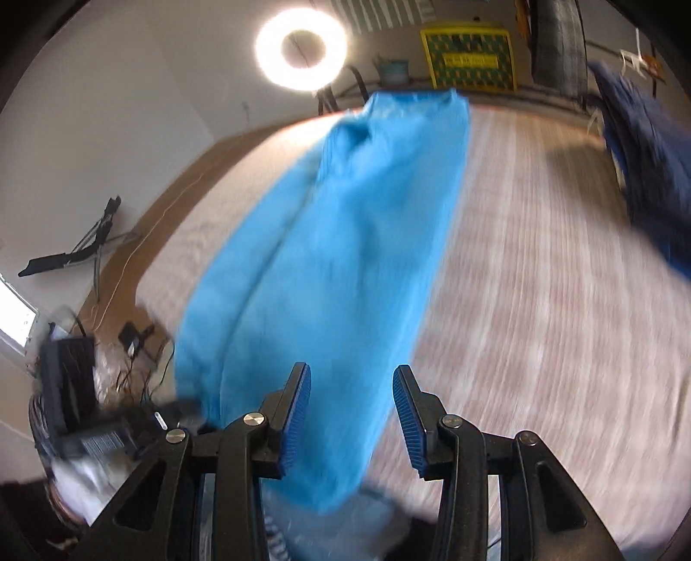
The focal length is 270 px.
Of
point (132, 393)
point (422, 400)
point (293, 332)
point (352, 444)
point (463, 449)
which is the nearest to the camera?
point (463, 449)

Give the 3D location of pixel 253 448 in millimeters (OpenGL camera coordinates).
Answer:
(-29, -45, -68)

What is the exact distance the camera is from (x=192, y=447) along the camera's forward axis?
6.6 cm

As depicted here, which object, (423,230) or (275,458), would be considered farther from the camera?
(423,230)

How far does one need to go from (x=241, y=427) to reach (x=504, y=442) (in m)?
0.085

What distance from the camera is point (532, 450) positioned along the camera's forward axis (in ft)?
0.189

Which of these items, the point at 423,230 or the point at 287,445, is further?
the point at 423,230

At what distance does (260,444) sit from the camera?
0.234 ft

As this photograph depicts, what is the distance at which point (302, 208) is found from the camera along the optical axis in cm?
32.3

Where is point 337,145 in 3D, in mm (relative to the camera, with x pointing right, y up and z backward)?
(-17, 212, -324)

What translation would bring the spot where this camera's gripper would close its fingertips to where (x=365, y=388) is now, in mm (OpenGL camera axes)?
(11, -27, -54)

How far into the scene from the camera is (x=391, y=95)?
19.07 inches

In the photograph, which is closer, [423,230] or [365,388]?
[365,388]

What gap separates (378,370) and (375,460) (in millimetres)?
74

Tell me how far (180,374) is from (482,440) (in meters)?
0.314

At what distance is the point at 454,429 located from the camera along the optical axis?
72mm

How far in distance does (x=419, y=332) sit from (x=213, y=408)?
21.3 centimetres

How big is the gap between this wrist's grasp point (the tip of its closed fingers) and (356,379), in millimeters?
63

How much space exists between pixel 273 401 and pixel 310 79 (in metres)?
0.847

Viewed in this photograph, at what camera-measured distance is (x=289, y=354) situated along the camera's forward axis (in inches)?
8.35

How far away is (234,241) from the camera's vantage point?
32.7 cm

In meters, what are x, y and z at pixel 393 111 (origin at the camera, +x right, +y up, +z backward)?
(0.095, 0.405, -0.467)

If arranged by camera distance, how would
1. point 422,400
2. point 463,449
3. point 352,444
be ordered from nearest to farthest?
point 463,449
point 422,400
point 352,444

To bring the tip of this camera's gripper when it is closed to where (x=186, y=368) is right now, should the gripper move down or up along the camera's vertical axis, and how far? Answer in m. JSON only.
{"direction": "down", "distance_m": 0.044}

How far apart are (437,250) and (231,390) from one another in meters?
0.225

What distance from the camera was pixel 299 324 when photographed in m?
0.223

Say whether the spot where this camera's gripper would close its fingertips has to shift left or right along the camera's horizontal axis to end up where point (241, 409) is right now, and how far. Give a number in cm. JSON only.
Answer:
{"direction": "left", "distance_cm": 9.5}
